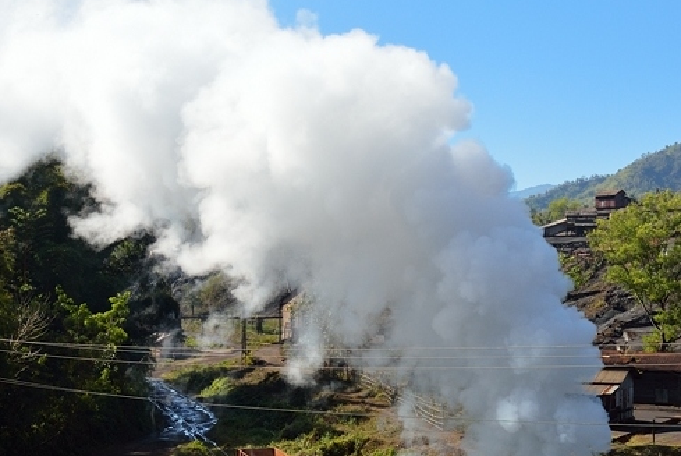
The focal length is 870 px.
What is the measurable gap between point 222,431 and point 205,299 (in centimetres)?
930

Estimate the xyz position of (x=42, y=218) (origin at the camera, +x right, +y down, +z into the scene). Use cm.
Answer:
(-1837, -49, 5530)

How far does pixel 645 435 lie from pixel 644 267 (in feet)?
77.3

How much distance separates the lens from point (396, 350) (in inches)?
1021

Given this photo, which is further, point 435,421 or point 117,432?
point 117,432

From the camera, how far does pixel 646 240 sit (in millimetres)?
62831

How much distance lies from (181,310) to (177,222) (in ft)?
68.7

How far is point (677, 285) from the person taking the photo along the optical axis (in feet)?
199

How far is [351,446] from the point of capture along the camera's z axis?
41.7 m

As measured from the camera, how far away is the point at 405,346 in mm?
24247

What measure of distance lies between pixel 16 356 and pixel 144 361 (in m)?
11.9

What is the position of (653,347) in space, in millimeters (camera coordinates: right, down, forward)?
(22478, 8568, 60212)

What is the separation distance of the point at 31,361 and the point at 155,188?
10.8m

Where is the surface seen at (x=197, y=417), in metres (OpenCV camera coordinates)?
(-9.59, 12.75, 58.01)

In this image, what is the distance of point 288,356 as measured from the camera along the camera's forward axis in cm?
5100

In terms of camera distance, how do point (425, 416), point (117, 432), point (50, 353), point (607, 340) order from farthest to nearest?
point (607, 340) > point (117, 432) > point (50, 353) > point (425, 416)

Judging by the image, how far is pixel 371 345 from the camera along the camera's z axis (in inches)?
1220

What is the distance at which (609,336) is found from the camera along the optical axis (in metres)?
70.2

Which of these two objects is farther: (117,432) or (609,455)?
(117,432)

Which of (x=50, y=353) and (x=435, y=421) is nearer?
(x=435, y=421)

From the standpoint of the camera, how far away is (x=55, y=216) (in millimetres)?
56347

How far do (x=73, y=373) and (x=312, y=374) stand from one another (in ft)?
51.1

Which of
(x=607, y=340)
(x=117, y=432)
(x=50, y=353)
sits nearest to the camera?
(x=50, y=353)
